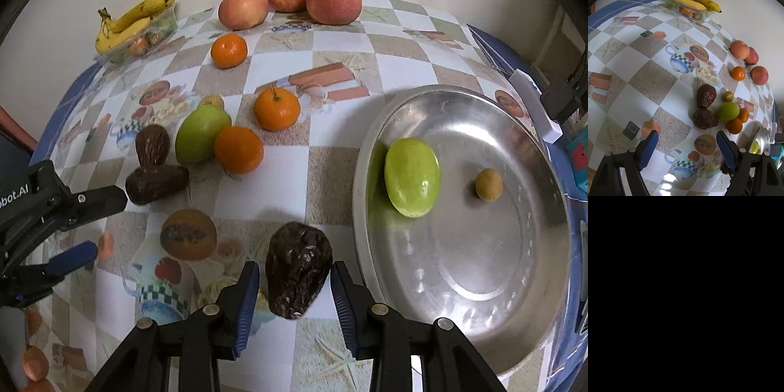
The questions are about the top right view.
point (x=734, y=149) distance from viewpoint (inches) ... 3
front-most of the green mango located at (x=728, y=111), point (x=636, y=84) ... point (x=636, y=84)
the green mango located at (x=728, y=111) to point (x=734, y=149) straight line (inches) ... 4
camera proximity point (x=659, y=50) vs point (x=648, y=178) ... point (x=648, y=178)
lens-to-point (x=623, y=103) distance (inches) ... 5
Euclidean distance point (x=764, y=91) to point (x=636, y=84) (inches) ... 20
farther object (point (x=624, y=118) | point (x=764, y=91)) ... point (x=764, y=91)
